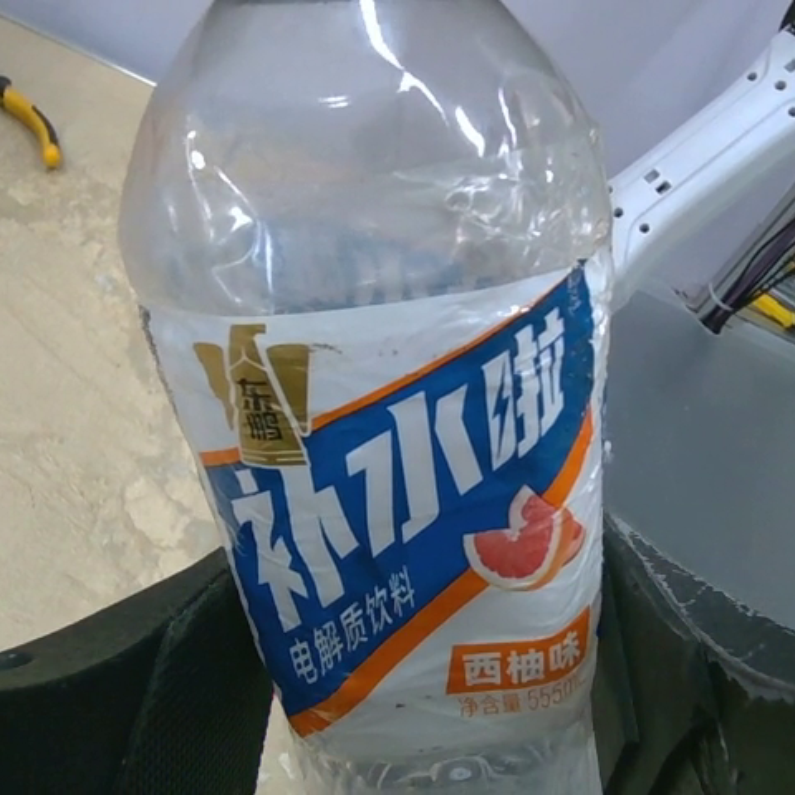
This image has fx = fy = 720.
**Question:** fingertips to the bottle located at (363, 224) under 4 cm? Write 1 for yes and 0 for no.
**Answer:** 0

